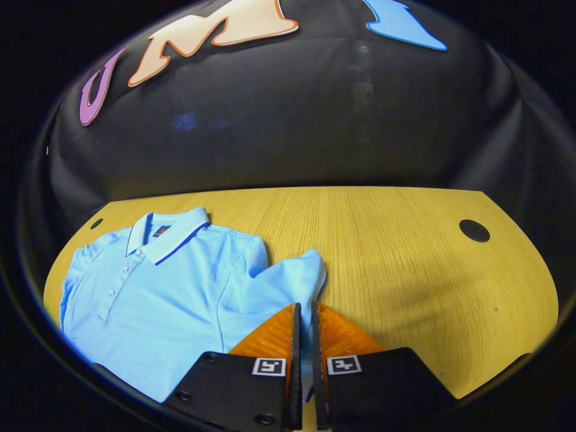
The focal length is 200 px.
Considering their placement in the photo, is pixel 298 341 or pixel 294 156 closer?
pixel 298 341

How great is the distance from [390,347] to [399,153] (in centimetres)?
34.0

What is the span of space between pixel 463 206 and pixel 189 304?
0.449 meters

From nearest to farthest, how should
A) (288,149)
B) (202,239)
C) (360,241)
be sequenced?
(360,241) → (202,239) → (288,149)

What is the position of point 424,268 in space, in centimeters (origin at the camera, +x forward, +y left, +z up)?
(15.4, -14.1, -6.2)

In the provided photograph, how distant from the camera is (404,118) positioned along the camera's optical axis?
0.244 m

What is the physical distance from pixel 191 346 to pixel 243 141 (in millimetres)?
347

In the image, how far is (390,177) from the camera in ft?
1.076

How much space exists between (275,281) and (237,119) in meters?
0.298

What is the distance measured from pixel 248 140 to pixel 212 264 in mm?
243

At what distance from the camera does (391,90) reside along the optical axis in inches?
8.49

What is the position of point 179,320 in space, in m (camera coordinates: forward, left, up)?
(0.141, 0.113, -0.116)

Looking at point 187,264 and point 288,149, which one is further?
point 288,149

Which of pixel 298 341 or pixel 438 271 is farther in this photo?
pixel 438 271

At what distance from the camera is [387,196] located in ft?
0.956

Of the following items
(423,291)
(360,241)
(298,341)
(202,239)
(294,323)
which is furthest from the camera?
(202,239)

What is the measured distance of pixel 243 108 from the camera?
273mm

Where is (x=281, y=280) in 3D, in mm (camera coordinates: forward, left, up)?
(165, 7, -66)

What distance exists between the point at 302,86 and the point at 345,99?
75 mm

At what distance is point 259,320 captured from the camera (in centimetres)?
13.6

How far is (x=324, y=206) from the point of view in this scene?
0.282 metres

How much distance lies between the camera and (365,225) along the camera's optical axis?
0.231 metres

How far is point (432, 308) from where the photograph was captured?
113 mm
